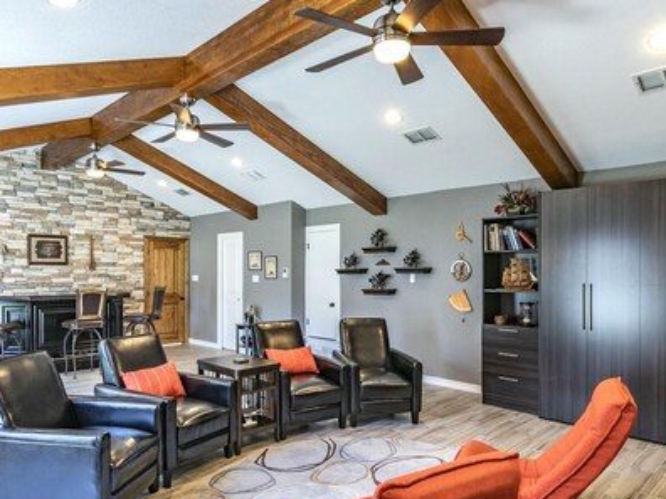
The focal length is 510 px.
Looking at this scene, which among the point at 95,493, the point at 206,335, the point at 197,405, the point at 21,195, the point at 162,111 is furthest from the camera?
the point at 206,335

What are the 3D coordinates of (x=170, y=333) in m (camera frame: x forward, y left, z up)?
(10.18, 3.30, -1.71)

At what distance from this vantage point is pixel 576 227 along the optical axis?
5.07 m

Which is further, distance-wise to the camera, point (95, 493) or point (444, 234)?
point (444, 234)

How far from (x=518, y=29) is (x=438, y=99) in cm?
121

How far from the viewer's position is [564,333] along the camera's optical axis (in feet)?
16.7

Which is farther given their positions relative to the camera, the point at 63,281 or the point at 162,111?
the point at 63,281

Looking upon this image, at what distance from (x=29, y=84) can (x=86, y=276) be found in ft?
18.5

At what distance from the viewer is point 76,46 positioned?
12.1ft

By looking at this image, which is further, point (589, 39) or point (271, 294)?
point (271, 294)

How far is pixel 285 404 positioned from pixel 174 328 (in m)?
6.49

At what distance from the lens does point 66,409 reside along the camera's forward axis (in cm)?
327

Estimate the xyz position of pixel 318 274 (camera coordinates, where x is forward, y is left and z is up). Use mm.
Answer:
(8412, 250, -422)

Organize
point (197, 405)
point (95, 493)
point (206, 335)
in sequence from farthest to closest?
point (206, 335) > point (197, 405) > point (95, 493)

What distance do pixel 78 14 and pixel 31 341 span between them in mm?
5356

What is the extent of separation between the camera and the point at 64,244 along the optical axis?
28.1 ft

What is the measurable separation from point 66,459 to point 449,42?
314 centimetres

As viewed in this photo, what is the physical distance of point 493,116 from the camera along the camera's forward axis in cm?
492

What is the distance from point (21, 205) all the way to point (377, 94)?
6.35 meters

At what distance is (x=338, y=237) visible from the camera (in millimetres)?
8043

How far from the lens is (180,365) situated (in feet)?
25.2

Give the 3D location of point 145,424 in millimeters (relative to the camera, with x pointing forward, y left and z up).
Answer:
(3259, 1229, -1145)

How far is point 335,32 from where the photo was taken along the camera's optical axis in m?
4.07
